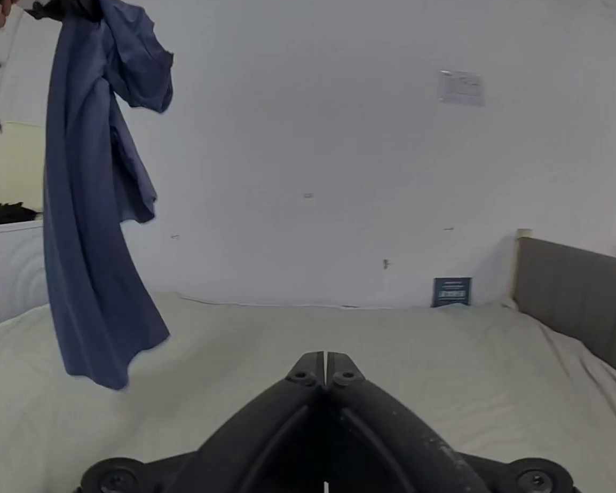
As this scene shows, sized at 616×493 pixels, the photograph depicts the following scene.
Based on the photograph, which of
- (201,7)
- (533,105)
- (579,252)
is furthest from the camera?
(201,7)

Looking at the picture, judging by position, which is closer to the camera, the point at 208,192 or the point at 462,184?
the point at 462,184

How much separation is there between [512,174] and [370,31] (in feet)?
3.03

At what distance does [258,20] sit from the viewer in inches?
46.03

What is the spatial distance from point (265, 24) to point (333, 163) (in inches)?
30.22

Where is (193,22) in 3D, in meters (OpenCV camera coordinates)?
(-0.616, -1.126, 1.204)

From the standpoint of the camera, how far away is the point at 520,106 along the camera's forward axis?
1072 mm

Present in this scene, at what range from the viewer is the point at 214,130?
1.28 meters

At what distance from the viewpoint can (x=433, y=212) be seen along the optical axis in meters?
1.21

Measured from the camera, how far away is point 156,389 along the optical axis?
0.60 metres

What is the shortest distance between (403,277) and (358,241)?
0.25m

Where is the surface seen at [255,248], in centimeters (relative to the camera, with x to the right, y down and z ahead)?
(-23.2, 1.1, 132.3)

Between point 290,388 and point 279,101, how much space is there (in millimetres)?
1326

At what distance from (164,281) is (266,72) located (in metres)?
1.11

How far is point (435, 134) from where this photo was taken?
3.801ft

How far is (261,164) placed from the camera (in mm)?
1272

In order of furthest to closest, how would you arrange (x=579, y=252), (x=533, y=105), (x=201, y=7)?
(x=201, y=7) → (x=533, y=105) → (x=579, y=252)

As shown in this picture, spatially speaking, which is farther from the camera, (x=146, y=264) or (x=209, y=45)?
(x=146, y=264)

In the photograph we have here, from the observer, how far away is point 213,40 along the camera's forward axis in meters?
1.21

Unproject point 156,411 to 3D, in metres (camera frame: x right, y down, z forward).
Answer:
(-0.320, 0.345, 0.529)

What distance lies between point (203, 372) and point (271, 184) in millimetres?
824

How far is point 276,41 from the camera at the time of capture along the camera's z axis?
1179mm

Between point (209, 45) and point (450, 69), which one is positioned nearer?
point (450, 69)
